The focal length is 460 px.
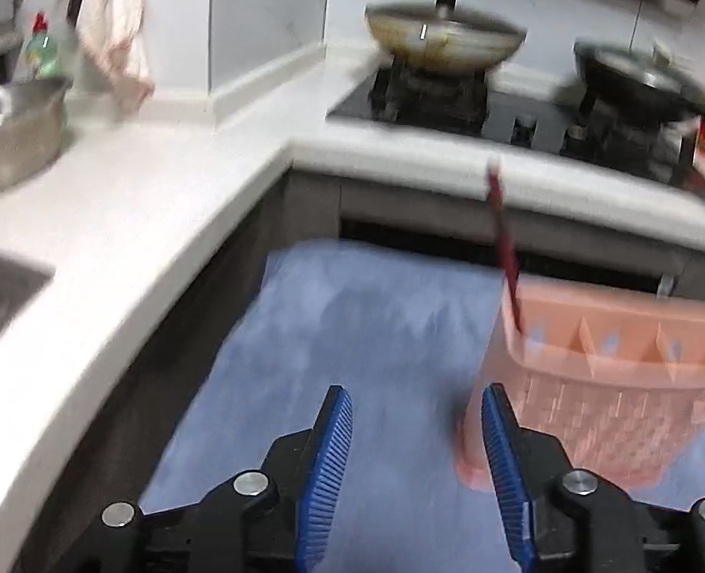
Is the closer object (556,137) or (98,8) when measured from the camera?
(98,8)

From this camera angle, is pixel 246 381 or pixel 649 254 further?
pixel 649 254

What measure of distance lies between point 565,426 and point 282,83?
2.818 feet

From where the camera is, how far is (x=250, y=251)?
62.4 centimetres

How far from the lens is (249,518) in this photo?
7.3 centimetres

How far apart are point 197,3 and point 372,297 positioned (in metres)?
0.510

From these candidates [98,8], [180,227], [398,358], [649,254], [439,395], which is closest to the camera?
[439,395]

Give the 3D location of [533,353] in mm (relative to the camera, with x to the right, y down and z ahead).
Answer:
(96, 36, 230)

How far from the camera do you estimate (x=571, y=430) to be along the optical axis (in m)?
0.258

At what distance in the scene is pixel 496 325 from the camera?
0.266 meters

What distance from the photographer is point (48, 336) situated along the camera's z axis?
0.324 m

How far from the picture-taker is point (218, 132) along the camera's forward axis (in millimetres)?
666

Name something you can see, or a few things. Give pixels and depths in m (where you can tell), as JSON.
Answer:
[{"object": "L-shaped white counter", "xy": [101, 210], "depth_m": 0.480}, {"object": "dark red chopstick", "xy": [505, 254], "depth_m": 0.255}, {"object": "pink slotted utensil holder", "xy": [600, 382], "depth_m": 0.223}, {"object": "steel bowl", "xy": [0, 139]}, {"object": "blue mat", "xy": [354, 329], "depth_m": 0.440}]

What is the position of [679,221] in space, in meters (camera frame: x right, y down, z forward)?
(0.503, -0.100, 0.576)

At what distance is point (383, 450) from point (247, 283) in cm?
37.5

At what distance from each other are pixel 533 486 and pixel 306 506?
0.042 m

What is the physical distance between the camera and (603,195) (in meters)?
0.597

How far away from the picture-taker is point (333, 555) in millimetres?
274
